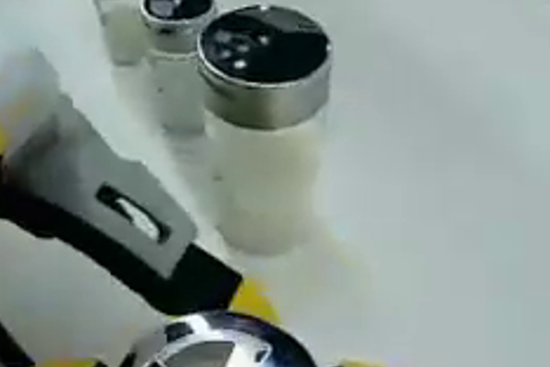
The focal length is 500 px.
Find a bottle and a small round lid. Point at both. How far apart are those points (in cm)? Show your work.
Bottle: at (179, 10), depth ≈ 27.4 cm
Small round lid: at (262, 57), depth ≈ 18.7 cm
Offset across the image ≈ 5.7 cm
Depth offset = 27.4 - 18.7 = 8.7 cm
Straight-line distance = √(offset across the image² + depth offset²) = √(5.7² + 8.7²) = 10.4 cm
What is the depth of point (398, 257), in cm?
25.9
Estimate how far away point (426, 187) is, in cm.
28.8
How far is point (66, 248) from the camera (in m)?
0.278
